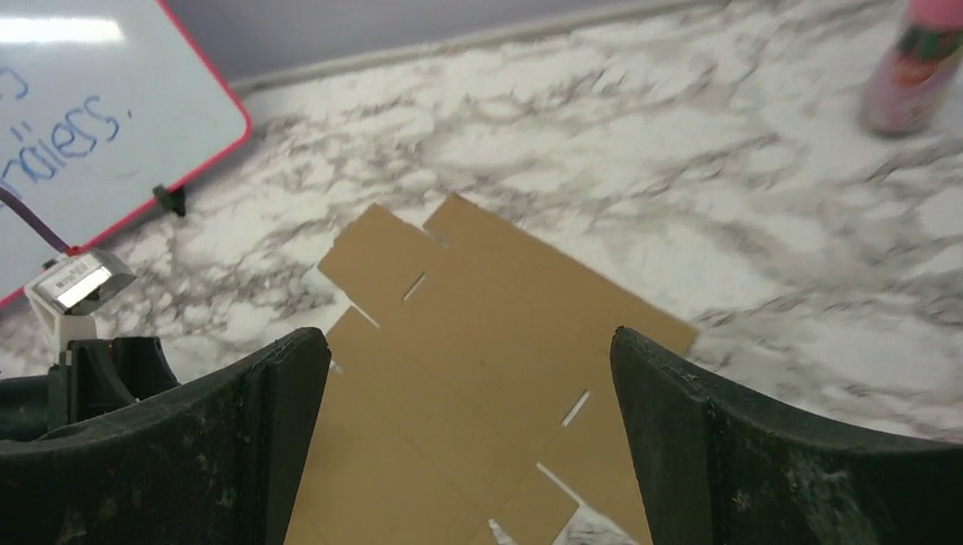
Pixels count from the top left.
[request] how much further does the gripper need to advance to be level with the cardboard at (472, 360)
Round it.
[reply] 12 cm
